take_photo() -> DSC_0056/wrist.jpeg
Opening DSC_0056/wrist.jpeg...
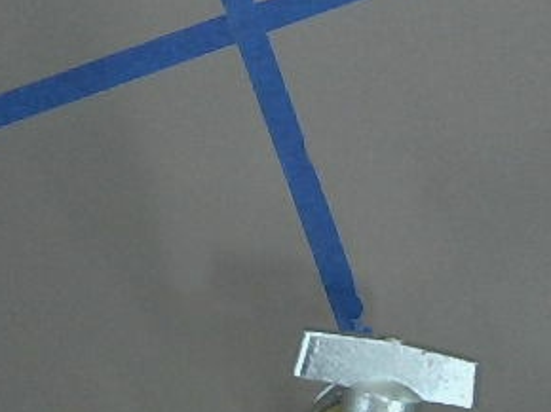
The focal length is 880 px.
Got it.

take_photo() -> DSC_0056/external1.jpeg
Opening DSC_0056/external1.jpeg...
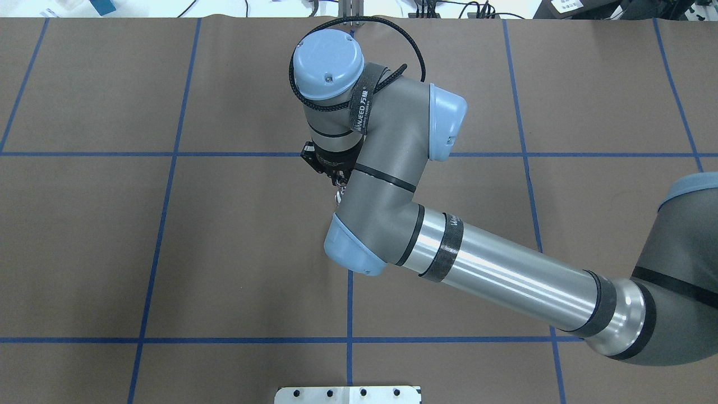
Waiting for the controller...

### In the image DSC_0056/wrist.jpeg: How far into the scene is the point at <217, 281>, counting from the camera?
The depth is 28.3 centimetres.

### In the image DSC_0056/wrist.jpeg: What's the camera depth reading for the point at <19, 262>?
Somewhere near 28.5 centimetres.

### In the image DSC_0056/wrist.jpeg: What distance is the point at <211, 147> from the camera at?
Roughly 28.0 centimetres.

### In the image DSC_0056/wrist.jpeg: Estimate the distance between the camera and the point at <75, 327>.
Roughly 28.6 centimetres from the viewpoint.

